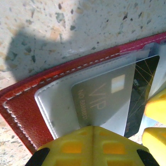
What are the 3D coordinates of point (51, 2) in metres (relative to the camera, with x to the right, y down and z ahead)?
(-0.010, -0.027, 0.046)

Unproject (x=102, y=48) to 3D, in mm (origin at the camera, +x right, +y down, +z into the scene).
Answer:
(10, -17, 67)

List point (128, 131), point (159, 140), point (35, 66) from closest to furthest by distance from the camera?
point (35, 66) → point (159, 140) → point (128, 131)

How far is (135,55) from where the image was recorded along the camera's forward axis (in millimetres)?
74

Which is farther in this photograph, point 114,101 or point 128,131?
point 128,131

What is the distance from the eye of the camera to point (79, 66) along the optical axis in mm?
64

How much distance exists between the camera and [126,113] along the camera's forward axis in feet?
0.334

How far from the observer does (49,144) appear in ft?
0.225

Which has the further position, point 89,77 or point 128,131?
point 128,131

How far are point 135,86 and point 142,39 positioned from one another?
0.095 feet

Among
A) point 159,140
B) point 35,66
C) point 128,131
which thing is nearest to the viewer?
point 35,66

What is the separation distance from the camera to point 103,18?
0.058 meters

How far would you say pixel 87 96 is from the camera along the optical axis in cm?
7.4

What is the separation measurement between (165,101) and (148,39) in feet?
0.170

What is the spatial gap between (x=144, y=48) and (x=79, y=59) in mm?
39

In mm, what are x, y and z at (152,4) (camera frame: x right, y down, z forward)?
(34, -38, 65)

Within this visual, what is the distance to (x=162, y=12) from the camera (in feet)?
0.232

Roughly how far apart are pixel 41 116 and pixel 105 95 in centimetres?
3.6

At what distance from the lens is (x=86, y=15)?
0.054 m

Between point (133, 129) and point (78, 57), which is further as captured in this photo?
point (133, 129)

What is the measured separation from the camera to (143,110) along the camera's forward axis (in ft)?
0.373
